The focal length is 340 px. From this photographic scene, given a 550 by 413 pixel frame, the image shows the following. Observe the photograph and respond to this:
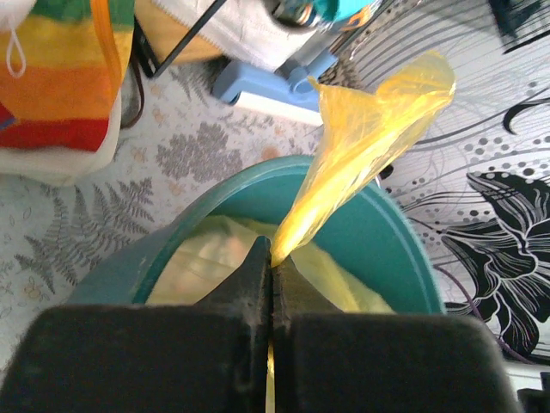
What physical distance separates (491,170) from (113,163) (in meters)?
0.683

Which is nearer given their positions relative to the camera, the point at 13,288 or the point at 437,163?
the point at 13,288

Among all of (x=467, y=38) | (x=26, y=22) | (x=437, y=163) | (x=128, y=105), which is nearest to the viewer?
(x=26, y=22)

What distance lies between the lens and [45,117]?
0.292 meters

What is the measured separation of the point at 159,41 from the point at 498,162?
2.099ft

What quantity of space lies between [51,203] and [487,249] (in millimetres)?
804

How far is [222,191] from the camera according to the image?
0.163 meters

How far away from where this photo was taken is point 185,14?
1.363ft

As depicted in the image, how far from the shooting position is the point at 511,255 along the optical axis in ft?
2.289

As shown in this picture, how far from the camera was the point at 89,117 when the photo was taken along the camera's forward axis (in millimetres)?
316

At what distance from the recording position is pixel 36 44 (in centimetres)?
30.2

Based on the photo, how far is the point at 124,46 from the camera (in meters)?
0.365

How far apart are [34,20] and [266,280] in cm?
36.5

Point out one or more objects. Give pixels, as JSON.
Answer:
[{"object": "bucket", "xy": [405, 249]}]

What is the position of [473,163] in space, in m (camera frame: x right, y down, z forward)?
(0.408, -0.099, 0.678)

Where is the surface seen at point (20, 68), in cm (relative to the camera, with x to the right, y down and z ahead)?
(-22.2, -12.5, 28.6)

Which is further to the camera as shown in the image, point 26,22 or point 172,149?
point 172,149

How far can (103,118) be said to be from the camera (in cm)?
32.5
